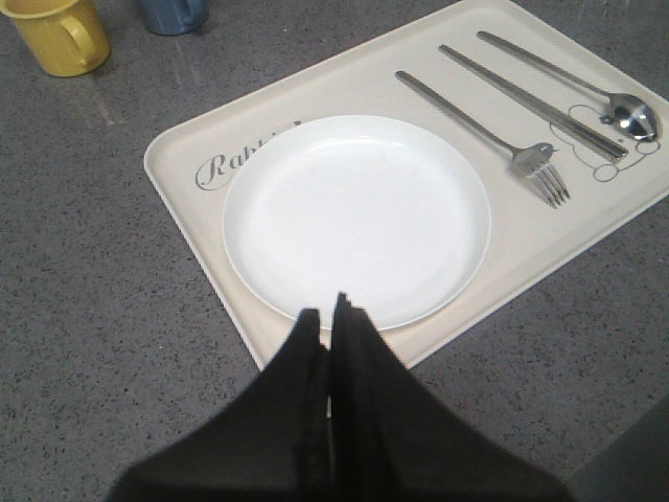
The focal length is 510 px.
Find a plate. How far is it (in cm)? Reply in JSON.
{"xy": [354, 214], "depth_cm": 37.1}
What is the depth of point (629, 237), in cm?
35.1
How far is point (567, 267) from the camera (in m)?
0.341
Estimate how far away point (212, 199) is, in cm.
38.8
